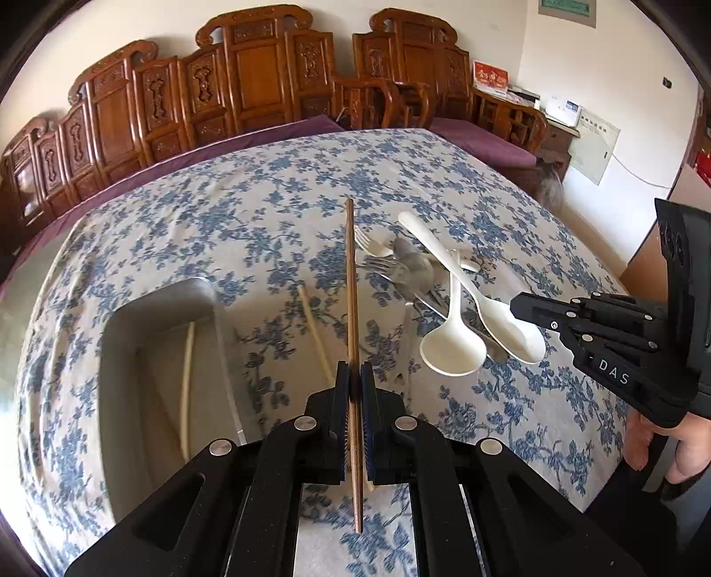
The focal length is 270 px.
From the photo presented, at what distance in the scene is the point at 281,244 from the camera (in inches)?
12.21

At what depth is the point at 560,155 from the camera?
1.108m

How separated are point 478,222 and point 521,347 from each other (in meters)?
0.239

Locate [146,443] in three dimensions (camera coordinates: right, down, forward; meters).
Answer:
(-0.178, 0.120, 0.158)

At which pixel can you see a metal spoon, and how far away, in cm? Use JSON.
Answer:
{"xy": [413, 266], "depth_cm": 26.7}

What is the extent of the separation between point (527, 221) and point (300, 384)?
0.415 meters

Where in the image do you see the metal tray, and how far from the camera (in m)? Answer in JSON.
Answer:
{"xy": [133, 337], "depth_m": 0.200}

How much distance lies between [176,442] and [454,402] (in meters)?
0.229

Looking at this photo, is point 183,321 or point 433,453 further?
point 183,321

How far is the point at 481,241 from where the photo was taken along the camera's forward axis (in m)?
0.326

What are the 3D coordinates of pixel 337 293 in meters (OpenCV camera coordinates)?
(-0.017, -0.008, 0.266)

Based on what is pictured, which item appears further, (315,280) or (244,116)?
(244,116)

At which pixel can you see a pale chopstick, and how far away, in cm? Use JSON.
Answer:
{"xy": [314, 333], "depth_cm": 23.7}

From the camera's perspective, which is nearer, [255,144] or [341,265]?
[341,265]

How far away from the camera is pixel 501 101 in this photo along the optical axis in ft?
3.185

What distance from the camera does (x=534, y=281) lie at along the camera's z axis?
28.6 centimetres

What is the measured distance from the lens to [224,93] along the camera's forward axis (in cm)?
81.5

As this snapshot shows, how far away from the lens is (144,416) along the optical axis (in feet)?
0.567

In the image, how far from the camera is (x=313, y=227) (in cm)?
33.1

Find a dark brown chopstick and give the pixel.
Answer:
(351, 289)

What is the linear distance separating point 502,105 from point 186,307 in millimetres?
1551
